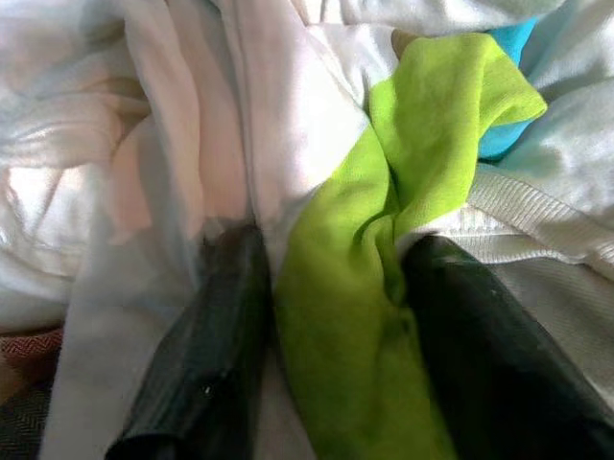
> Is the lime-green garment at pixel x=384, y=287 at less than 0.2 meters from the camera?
Yes.
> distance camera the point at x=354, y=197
91 millimeters.
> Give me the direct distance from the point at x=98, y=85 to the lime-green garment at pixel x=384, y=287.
92 millimeters.
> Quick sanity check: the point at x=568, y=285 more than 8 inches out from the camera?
No.
